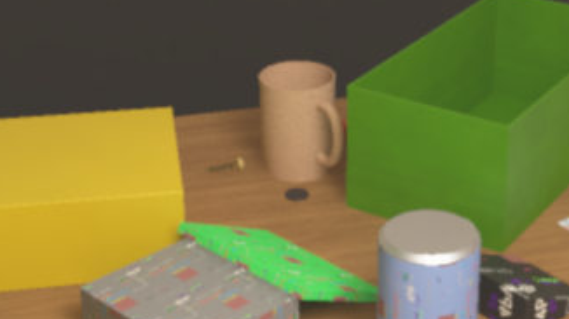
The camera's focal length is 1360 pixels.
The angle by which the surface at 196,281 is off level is 0 degrees.
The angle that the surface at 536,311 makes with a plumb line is 0 degrees.
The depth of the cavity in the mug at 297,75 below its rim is 9.0 centimeters.
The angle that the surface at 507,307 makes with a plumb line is 0 degrees.
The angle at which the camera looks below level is 27 degrees.
